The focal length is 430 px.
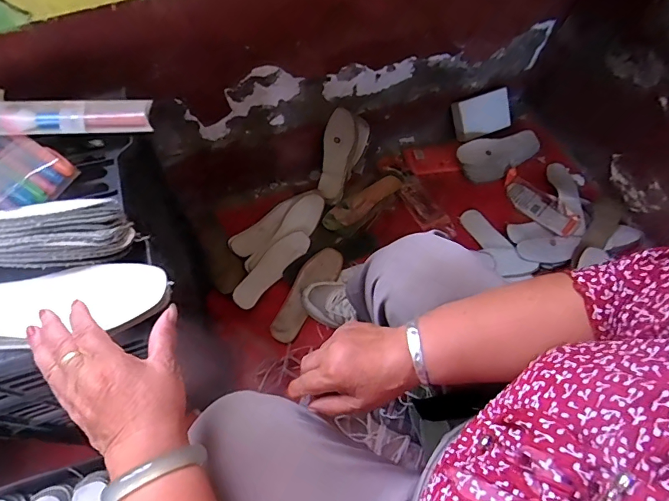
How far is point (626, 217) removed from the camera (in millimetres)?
1046

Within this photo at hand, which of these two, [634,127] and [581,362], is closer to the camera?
[581,362]

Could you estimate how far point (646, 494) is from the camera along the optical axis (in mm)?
201

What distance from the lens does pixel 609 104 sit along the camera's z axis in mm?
987

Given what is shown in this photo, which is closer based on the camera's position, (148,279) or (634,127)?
(148,279)

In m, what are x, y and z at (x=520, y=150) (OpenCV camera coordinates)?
(0.483, -0.259, 1.106)

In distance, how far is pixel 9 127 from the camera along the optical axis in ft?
1.589

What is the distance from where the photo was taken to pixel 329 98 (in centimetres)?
91.0

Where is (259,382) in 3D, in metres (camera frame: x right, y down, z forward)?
(-0.145, 0.256, 0.823)

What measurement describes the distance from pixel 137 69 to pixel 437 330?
617 mm

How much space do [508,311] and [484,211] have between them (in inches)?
27.43

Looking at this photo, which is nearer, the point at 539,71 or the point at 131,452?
the point at 131,452

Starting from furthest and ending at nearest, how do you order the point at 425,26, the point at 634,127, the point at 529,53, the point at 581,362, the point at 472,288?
the point at 529,53 → the point at 634,127 → the point at 425,26 → the point at 472,288 → the point at 581,362

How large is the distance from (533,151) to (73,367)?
113.5 cm

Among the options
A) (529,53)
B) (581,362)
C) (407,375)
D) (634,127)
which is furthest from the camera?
(529,53)

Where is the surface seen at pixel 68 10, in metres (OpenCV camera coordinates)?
(-0.355, -0.320, 0.569)

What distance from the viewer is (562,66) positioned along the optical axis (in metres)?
1.036

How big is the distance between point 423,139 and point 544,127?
1.083ft

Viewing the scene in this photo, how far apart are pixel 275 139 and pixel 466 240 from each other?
50.0 centimetres

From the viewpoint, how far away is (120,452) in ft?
1.009

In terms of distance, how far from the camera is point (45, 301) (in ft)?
1.307

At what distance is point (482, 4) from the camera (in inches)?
36.57

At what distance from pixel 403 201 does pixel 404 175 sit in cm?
7.2
